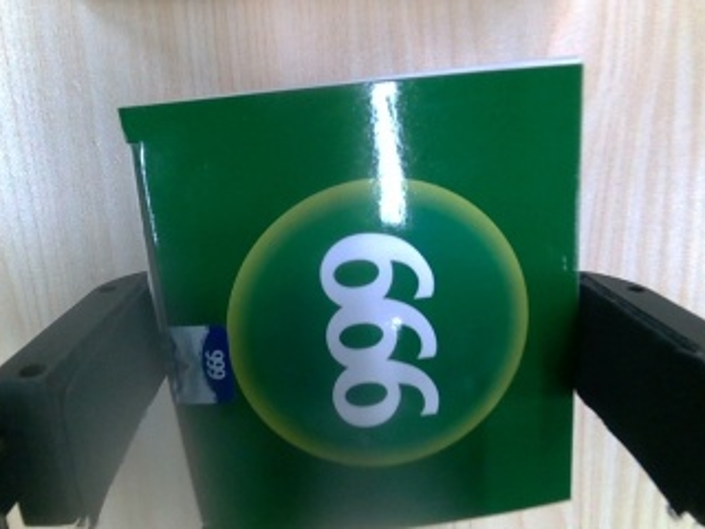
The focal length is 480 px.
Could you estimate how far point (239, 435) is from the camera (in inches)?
3.19

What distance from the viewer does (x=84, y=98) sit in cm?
14.2

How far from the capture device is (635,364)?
7.9cm

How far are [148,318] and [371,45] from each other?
11.0 centimetres

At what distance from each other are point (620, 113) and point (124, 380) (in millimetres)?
168

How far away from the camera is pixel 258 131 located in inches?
2.78

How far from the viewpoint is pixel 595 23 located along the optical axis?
0.511 feet

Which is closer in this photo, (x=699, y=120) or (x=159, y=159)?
(x=159, y=159)

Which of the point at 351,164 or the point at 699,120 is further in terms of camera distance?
the point at 699,120

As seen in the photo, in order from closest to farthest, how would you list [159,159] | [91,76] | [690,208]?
[159,159], [91,76], [690,208]

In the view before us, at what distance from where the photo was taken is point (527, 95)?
7.5 cm

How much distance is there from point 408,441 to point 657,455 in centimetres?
3.8

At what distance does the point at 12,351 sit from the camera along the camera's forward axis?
15.8 centimetres

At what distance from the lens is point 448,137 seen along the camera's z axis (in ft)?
0.242

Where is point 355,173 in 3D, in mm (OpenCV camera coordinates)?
(0, -14, 73)

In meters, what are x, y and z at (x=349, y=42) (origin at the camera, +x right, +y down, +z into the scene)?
(-0.001, -0.069, 0.148)

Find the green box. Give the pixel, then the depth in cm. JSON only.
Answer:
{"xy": [373, 320], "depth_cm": 7.8}

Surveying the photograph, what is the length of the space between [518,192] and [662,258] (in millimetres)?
132
